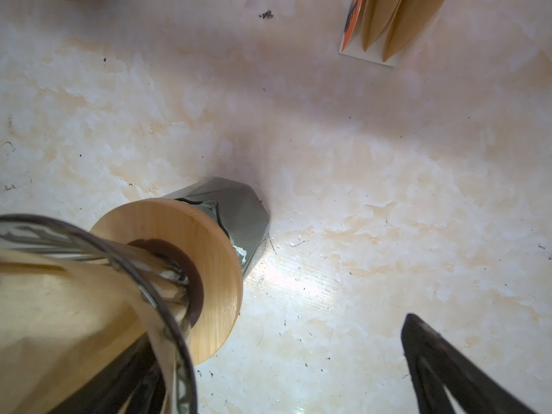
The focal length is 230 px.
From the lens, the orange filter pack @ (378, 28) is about 17.0 centimetres away.
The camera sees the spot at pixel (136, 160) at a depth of 24.5 centimetres.
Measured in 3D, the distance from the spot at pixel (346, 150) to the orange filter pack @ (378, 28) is 9.1 centimetres.
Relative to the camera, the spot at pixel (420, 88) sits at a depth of 19.4 centimetres.
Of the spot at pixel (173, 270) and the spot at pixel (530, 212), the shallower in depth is the spot at pixel (173, 270).
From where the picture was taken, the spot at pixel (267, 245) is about 24.1 centimetres away.
